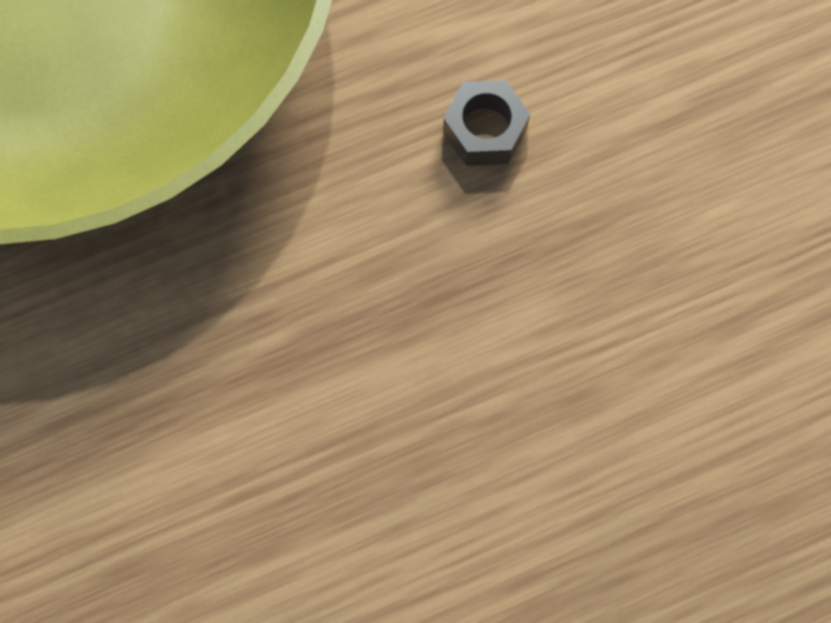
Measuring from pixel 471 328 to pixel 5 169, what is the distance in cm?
10.4

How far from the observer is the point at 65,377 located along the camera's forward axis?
0.367 m

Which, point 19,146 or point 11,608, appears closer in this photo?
point 11,608

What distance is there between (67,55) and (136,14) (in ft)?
0.058

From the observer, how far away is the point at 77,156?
14.76 inches

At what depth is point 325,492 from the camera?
0.361m

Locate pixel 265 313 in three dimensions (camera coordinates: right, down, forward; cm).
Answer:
(-3.1, 0.0, 37.2)

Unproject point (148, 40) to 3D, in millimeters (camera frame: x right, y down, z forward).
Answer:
(-58, -59, 386)

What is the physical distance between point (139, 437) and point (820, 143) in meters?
0.159

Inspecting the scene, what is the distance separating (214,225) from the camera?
378 mm

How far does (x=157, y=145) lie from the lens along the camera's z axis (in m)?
0.371

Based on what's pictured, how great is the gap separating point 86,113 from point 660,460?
0.142 m

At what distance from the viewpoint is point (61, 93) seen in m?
0.382

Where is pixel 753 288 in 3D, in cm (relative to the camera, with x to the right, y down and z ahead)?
(7.2, -0.5, 37.5)

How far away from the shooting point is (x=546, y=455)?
36.4 cm

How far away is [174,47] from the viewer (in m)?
0.385

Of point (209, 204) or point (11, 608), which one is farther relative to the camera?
point (209, 204)

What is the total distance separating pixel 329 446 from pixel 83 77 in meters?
0.097

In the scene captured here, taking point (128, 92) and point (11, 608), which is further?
point (128, 92)

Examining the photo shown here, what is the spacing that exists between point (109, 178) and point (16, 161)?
0.023 metres

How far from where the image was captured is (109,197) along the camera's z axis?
358 millimetres
